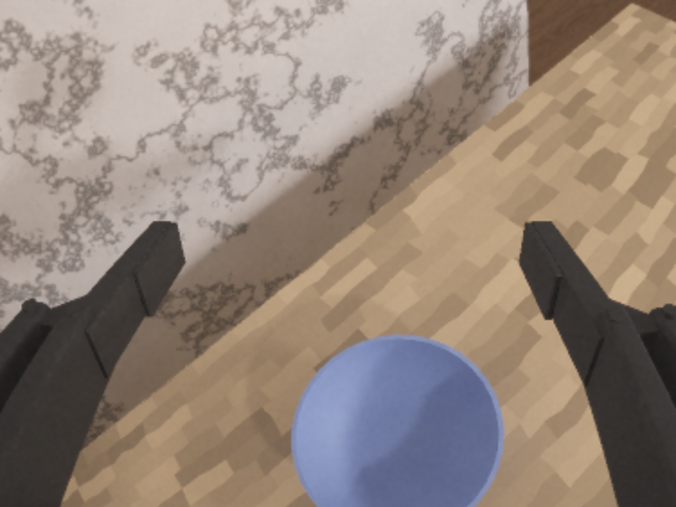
### How far into the scene is point 452,281, counting from the camera, in centimeters?
35

### For my depth test, please say which of the bowl at pixel 398,437 and point 482,117 is the farther object.
point 482,117

### Find which of point 193,132 and point 516,479 lies farther from the camera.
point 193,132

### For this image, determine the depth of point 346,31. Answer in centimeters.
49

### How far does the camera sit from point 310,96, in centimeters?
52

### How far into the scene is point 126,58, counting from the camera, in centimeters?
37

